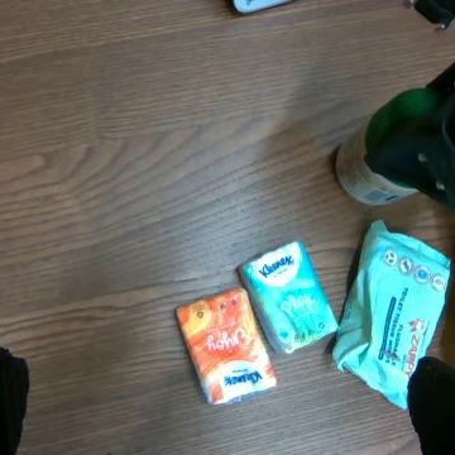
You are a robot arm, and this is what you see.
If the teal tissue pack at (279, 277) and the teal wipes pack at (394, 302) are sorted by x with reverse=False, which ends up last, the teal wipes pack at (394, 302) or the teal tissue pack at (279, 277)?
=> the teal wipes pack
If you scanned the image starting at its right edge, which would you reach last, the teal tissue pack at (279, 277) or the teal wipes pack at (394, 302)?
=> the teal tissue pack
